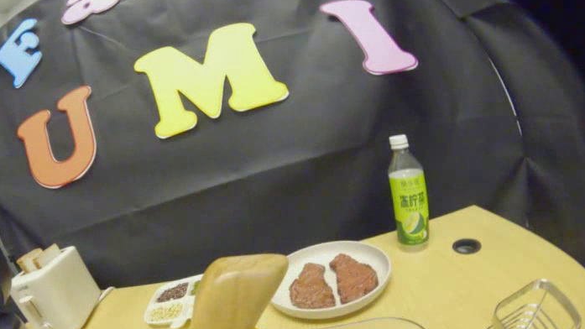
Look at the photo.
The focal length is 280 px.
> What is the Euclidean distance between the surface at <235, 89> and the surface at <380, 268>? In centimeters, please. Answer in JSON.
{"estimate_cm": 54.2}
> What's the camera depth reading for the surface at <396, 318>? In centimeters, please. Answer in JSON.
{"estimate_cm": 27.7}
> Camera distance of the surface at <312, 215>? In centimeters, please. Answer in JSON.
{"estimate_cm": 63.4}
